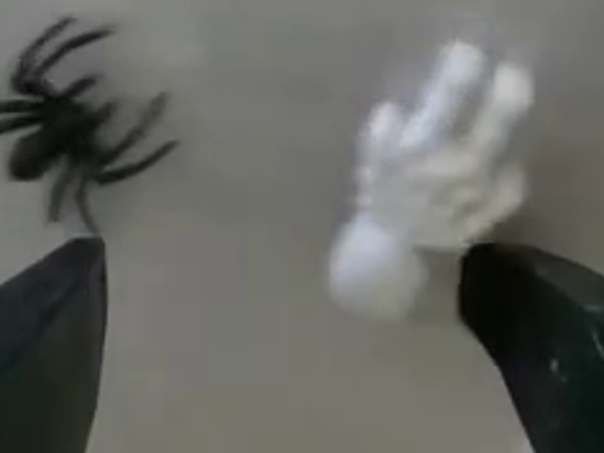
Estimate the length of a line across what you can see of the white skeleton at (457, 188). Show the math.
Real size: about 1.9 cm
Endpoints: (360, 164), (519, 203)
Apparent size = sqrt((519 - 360)^2 + (203 - 164)^2) = 164 px
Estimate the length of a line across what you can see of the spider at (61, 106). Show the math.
Real size: about 2.3 cm
Endpoints: (16, 62), (134, 176)
Apparent size = sqrt((134 - 16)^2 + (176 - 62)^2) = 164 px
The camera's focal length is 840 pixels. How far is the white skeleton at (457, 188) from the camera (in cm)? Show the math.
Distance from the camera = focal length * real size / apparent size = 840 * 1.9 / 164 = 9.7 cm
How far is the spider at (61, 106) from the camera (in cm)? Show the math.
Distance from the camera = focal length * real size / apparent size = 840 * 2.3 / 164 = 11.8 cm
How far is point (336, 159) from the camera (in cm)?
10.7
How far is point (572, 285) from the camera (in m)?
0.093
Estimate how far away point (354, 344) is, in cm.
11.8
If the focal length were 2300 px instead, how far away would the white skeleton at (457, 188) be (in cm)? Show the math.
Distance from the camera = focal length * real size / apparent size = 2300 * 1.9 / 164 = 26.6 cm
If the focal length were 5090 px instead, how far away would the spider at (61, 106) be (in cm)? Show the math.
Distance from the camera = focal length * real size / apparent size = 5090 * 2.3 / 164 = 71.4 cm
